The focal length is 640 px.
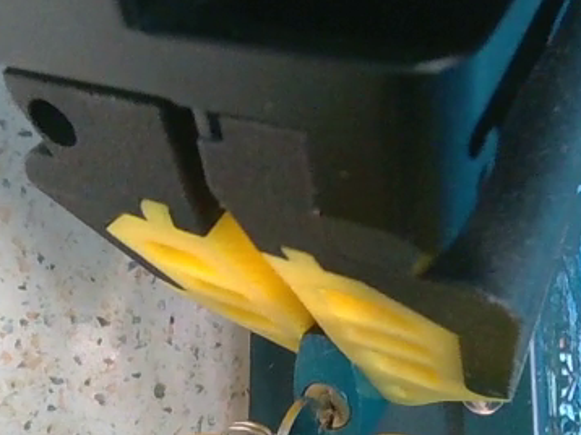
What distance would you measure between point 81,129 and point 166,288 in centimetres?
10.0

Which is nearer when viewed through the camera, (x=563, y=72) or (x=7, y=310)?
(x=563, y=72)

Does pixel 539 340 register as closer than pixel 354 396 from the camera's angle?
No

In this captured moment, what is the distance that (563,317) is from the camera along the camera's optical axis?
0.478 ft

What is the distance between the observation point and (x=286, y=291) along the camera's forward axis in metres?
0.084

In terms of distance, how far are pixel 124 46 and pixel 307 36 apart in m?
0.014

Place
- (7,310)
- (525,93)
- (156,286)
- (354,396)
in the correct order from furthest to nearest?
(156,286)
(7,310)
(354,396)
(525,93)

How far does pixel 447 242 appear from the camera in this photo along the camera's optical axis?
0.160ft

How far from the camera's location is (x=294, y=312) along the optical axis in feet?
0.293

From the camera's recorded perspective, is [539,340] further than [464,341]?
Yes

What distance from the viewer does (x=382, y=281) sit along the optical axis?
0.055 meters

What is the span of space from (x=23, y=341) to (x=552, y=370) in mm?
112

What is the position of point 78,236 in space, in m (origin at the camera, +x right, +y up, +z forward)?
(-0.047, -0.004, 0.141)

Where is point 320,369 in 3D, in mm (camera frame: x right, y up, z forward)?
(5, -23, 96)

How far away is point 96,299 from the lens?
143 millimetres

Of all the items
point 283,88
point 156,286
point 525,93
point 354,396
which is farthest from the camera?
point 156,286

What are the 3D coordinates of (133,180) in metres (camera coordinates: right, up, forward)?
(-0.016, 0.004, 0.064)

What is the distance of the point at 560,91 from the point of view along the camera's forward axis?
65 mm

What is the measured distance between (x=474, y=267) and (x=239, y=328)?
0.128m

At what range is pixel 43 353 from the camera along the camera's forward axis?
0.432ft

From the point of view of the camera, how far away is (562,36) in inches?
2.85

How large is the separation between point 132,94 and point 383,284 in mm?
27
